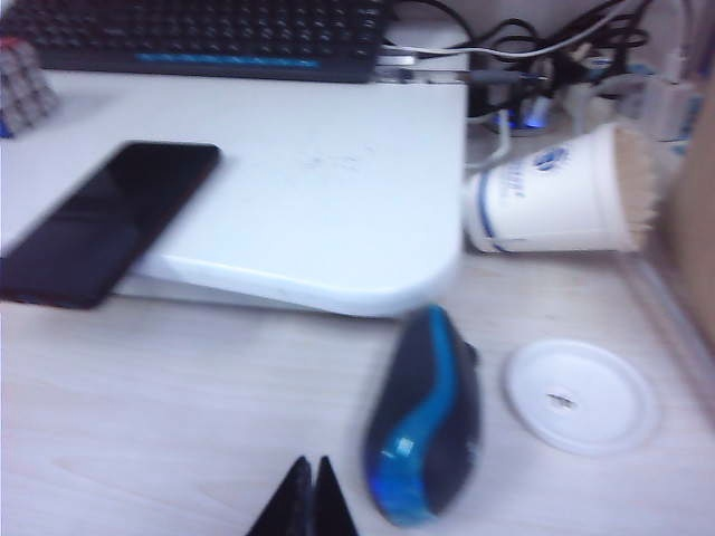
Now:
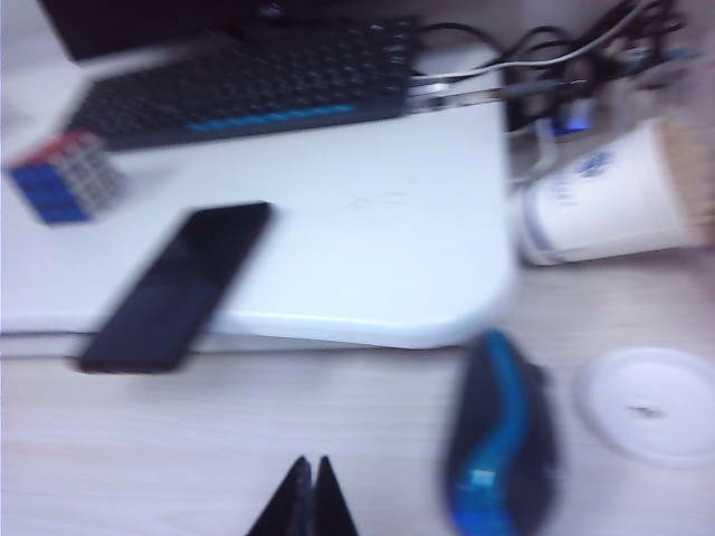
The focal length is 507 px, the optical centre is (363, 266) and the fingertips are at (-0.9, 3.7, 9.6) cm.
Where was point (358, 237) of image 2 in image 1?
[307, 196]
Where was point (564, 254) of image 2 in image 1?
[508, 242]
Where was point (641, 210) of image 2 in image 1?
[586, 209]
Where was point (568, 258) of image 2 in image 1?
[509, 247]
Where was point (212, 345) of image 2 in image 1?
[134, 288]
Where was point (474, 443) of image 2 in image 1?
[401, 413]
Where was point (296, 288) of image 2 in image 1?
[236, 239]
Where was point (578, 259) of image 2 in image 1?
[517, 250]
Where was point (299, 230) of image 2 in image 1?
[246, 181]
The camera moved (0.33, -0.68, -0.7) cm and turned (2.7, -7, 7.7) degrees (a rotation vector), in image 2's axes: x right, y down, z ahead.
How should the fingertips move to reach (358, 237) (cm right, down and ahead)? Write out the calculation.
Match in image 1: (307, 196)
Lens distortion: small, but the point shifts too little to triangulate reliably
Depth by eye ≈ 32.1 cm
Right of the camera = (x - centre x) × depth / focal length = (358 - 363) × 32.1 / 507 = -0.3 cm
Down from the camera = (y - centre y) × depth / focal length = (237 - 266) × 32.1 / 507 = -1.8 cm
Offset = (right, down, depth) - fingertips = (-0.3, -1.8, 32.1) - (-0.9, 3.7, 9.6) = (0.6, -5.5, 22.5) cm
Between the fingers? no
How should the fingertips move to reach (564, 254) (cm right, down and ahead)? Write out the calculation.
Match in image 1: (508, 242)
Lens distortion: small, but the point shifts too little to triangulate reliably
Depth by eye ≈ 31.6 cm
Right of the camera = (x - centre x) × depth / focal length = (564 - 363) × 31.6 / 507 = 12.5 cm
Down from the camera = (y - centre y) × depth / focal length = (254 - 266) × 31.6 / 507 = -0.7 cm
Offset = (right, down, depth) - fingertips = (12.5, -0.7, 31.6) - (-0.9, 3.7, 9.6) = (13.4, -4.4, 22.0) cm
Between the fingers? no
